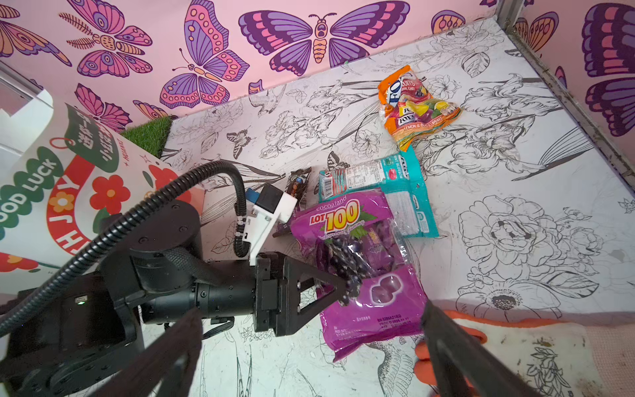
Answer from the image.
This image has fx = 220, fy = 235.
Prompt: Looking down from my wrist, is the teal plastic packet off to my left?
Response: no

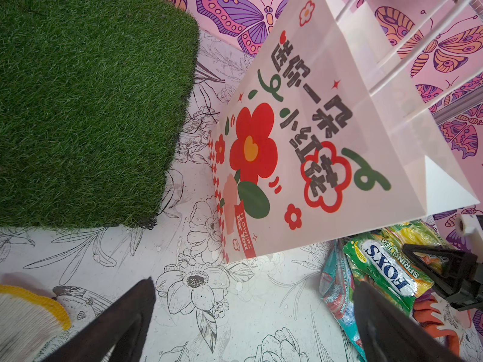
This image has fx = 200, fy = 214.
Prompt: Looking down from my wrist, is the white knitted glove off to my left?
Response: yes

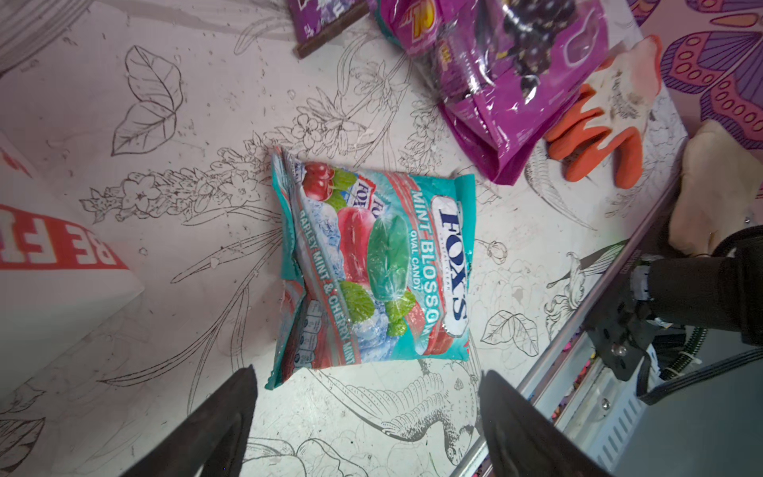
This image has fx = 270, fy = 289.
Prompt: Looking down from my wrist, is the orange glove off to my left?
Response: no

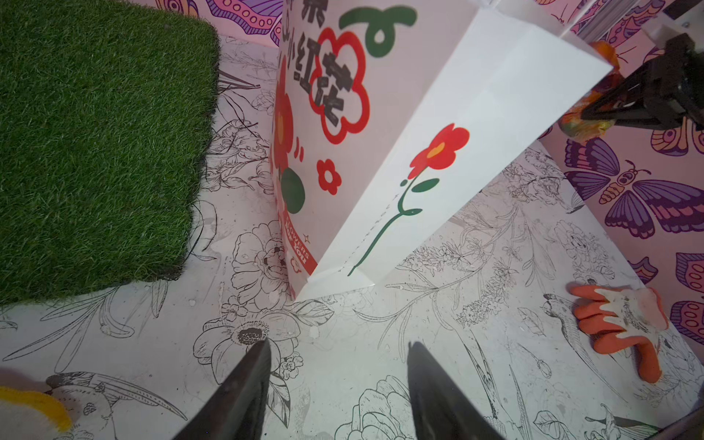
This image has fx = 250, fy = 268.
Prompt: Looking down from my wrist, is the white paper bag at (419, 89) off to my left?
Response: no

